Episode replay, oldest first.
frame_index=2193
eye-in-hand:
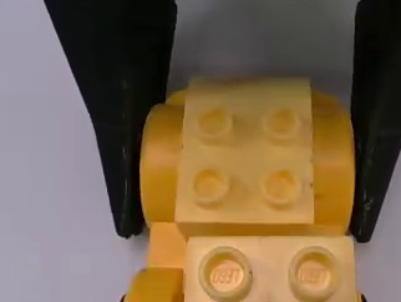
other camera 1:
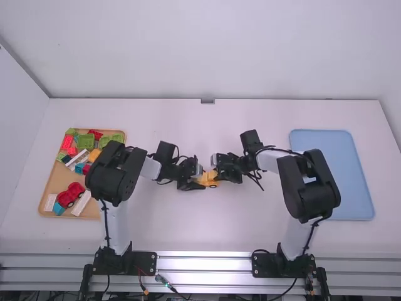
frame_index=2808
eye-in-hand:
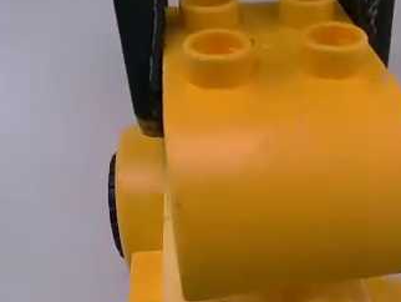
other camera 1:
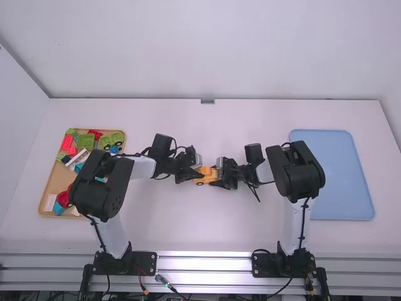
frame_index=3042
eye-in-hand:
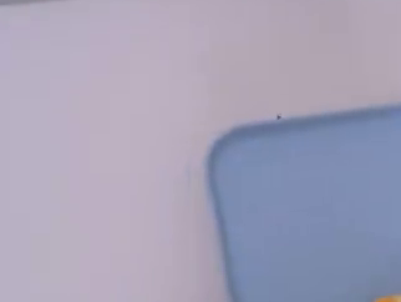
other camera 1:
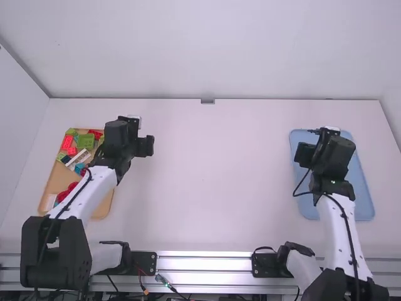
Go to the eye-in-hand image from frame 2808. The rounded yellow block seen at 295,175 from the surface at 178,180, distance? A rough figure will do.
About 15 millimetres
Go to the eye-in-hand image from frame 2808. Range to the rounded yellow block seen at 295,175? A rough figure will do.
About 62 millimetres
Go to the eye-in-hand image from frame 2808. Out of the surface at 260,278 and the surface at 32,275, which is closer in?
The surface at 260,278
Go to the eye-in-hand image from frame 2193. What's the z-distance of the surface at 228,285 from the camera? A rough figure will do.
About 89 millimetres
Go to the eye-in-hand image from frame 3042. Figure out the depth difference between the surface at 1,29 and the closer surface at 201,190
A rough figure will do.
About 95 millimetres
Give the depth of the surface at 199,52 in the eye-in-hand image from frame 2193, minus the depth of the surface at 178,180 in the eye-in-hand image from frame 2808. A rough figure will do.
115 millimetres
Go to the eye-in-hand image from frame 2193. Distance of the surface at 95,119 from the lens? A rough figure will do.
About 126 millimetres
